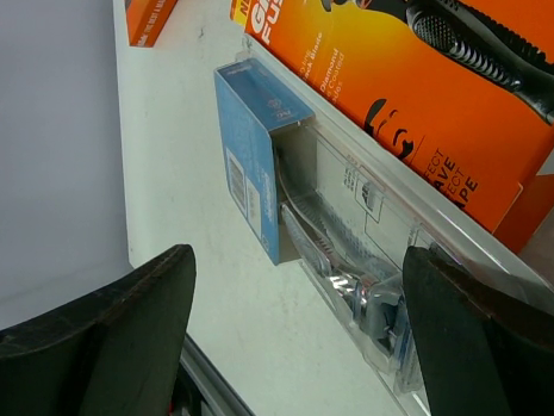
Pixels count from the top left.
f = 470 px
If the blister pack near column 338, row 244 were slid straight toward the orange Gillette pack near column 446, row 36, would it move right or left across the image?
right
Put a dot at the midpoint of the orange Gillette pack near column 446, row 36 and the blister pack near column 338, row 244: is the blister pack near column 338, row 244 to the dot's left or right?
left
Cutting away the image from the bottom up, is the blister pack near column 338, row 244 gone before the orange Gillette pack near column 446, row 36?
yes
